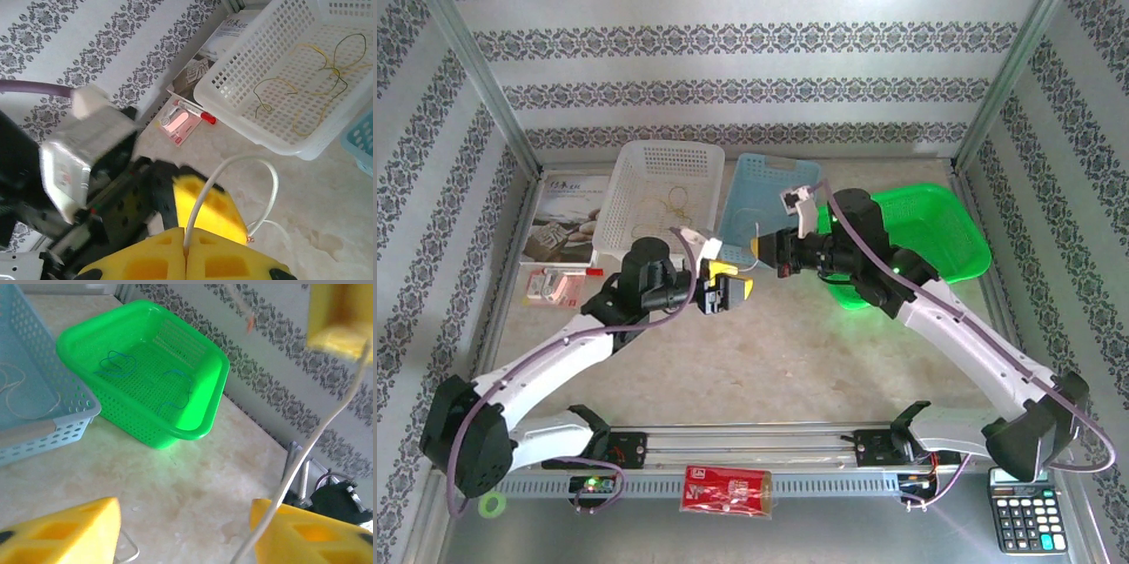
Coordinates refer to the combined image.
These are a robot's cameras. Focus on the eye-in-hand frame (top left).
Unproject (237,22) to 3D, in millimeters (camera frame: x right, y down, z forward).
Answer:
(130, -296, 661)

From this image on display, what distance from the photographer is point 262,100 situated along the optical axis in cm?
51.9

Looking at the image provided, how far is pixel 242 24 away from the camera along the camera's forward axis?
0.64 meters

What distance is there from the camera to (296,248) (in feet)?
1.16

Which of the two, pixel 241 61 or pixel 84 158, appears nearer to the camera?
pixel 84 158

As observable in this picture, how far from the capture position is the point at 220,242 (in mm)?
77

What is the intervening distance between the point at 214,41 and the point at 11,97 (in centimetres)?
50.5

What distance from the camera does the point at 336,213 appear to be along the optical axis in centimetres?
35.0

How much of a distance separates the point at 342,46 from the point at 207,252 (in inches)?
20.89

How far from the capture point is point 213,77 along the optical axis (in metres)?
0.50

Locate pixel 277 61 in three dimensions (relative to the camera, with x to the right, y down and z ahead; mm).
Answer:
(188, -161, 537)

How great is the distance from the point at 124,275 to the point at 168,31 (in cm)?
75.0

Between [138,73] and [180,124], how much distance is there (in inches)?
8.54

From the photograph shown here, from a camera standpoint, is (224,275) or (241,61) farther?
(241,61)

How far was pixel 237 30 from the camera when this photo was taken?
64.3cm

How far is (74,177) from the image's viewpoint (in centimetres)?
13.7

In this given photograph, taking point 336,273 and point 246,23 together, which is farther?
point 246,23
